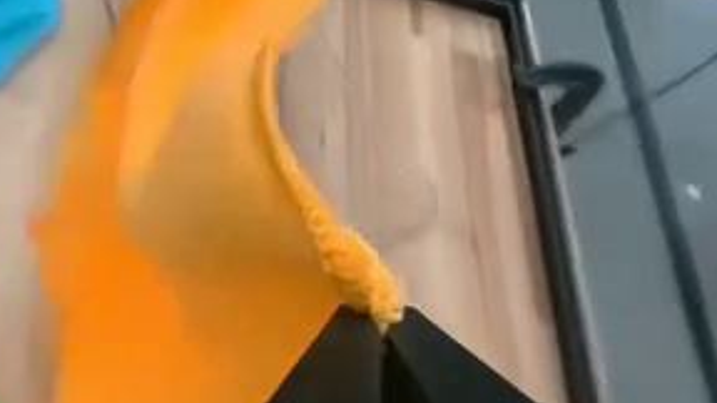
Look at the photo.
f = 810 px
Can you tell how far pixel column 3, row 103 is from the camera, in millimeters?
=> 591 millimeters
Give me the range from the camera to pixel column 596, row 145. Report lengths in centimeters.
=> 216.7 centimeters
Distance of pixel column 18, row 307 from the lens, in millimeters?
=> 518 millimeters
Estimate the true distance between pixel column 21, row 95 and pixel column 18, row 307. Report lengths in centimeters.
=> 17.4 centimeters
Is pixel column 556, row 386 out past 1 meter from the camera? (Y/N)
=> N
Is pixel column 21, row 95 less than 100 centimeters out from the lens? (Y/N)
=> Y
